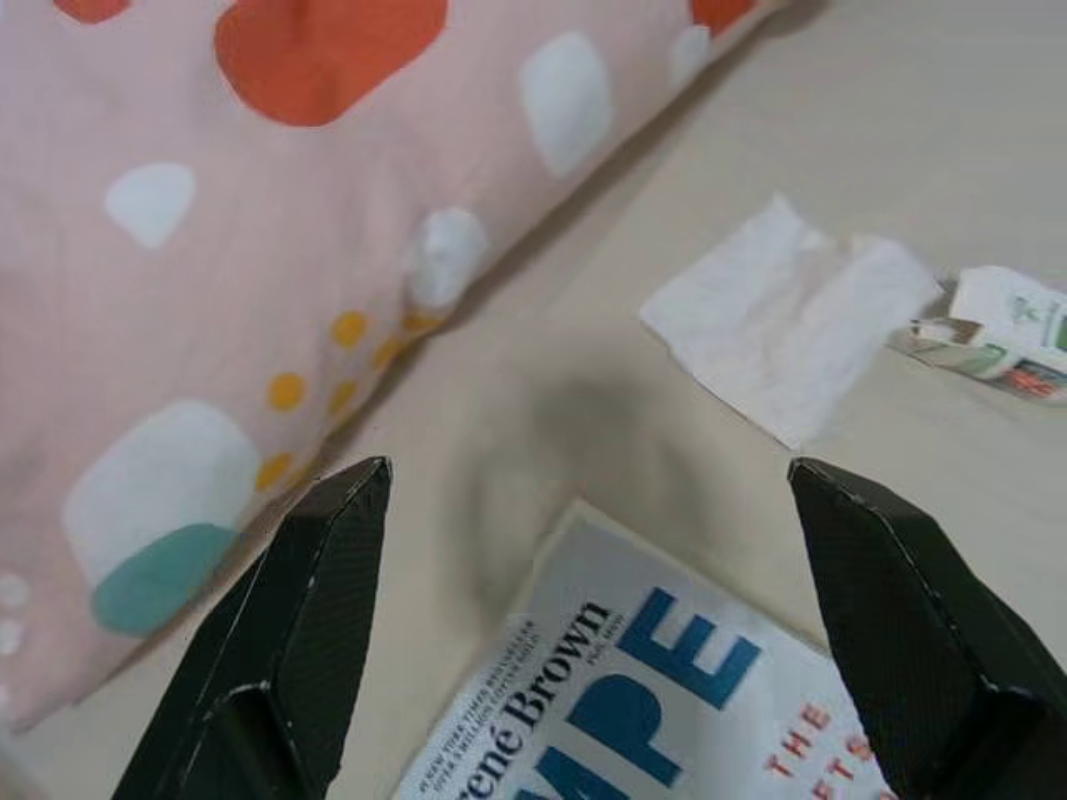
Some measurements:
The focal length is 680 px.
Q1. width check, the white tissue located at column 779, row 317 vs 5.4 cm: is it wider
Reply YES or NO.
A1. YES.

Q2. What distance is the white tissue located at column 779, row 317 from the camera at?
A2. About 299 mm.

